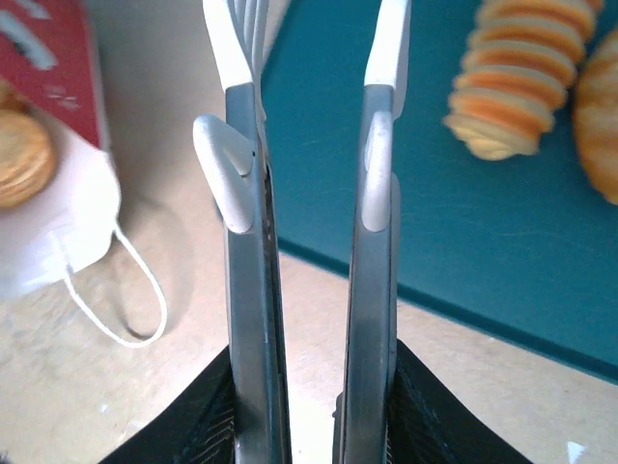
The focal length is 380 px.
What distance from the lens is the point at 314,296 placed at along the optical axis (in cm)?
28.4

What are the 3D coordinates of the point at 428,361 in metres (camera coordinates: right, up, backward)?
(0.080, -0.089, -0.255)

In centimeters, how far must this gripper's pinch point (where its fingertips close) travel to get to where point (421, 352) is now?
18.5

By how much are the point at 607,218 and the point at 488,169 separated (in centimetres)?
7.6

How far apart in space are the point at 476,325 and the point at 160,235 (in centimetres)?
26.1

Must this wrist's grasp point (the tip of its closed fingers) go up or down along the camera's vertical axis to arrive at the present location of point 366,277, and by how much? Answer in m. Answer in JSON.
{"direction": "up", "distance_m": 0.023}

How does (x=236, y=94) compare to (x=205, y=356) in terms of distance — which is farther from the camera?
(x=205, y=356)

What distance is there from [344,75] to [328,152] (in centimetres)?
6.3

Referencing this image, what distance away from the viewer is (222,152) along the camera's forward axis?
0.071 m

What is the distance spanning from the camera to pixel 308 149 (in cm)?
29.7

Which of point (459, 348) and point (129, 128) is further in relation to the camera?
point (129, 128)

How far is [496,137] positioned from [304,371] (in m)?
0.204

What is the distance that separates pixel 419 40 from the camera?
0.283 m

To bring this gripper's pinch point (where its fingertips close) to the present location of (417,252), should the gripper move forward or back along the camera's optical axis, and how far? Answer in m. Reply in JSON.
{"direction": "forward", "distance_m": 0.167}

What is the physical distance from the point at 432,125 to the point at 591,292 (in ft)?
0.484

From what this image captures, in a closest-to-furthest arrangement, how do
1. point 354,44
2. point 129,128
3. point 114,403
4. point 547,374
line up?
point 547,374, point 354,44, point 114,403, point 129,128

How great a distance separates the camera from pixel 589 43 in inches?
9.57

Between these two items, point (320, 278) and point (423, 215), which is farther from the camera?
point (320, 278)

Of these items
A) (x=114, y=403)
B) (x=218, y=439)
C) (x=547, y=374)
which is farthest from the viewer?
(x=114, y=403)

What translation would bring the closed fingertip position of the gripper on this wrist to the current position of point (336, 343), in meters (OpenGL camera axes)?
(0.018, -0.050, -0.178)

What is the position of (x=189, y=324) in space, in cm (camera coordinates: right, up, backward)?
(-9.8, -7.8, -31.1)

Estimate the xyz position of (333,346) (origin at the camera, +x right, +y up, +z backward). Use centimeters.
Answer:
(1.8, -8.4, -27.4)

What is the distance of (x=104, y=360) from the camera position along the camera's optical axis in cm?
33.0

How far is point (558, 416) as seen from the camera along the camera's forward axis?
229mm

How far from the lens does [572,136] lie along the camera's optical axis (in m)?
0.244

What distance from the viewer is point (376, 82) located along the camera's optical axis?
0.280ft

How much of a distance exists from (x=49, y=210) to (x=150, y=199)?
0.395ft
